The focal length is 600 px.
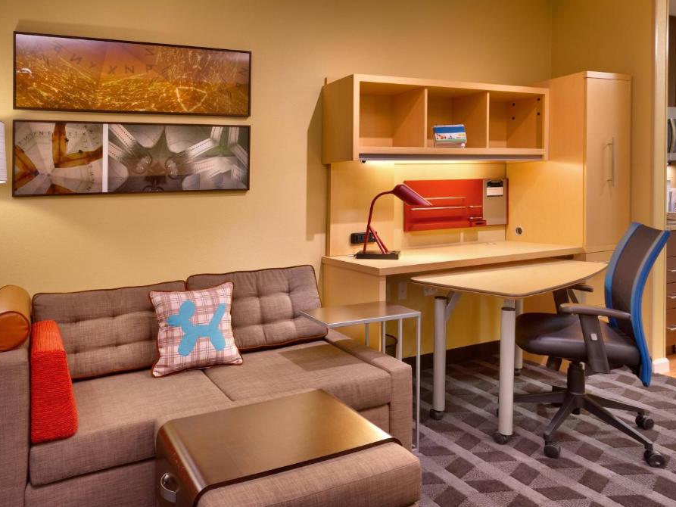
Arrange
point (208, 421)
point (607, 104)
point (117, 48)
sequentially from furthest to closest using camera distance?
point (607, 104)
point (117, 48)
point (208, 421)

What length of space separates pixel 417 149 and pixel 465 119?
67cm

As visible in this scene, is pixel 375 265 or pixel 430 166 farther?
pixel 430 166

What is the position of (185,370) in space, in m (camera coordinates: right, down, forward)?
(-0.69, 0.52, 2.69)

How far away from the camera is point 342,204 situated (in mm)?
3642

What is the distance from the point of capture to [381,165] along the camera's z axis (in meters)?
3.73

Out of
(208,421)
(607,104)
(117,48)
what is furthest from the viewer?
(607,104)

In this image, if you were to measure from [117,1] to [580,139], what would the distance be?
112 inches

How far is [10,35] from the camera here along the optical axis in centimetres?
273

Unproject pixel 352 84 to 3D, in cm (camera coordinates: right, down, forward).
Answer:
(8, -91, 326)

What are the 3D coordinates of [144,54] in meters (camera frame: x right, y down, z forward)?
(-0.97, -1.00, 3.01)

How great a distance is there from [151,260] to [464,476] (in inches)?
72.9

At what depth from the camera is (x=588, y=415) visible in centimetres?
330

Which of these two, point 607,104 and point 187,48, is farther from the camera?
point 607,104

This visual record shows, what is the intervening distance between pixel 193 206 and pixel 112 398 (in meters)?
1.20

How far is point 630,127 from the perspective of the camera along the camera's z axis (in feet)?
13.2

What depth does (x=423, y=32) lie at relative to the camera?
3.95 meters

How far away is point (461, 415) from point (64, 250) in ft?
7.31

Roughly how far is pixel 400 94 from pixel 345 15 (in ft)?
1.89

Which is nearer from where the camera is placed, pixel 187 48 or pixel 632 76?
pixel 187 48

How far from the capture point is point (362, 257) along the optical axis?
3.52 metres

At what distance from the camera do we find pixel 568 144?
156 inches

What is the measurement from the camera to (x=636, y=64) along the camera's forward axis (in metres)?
3.99
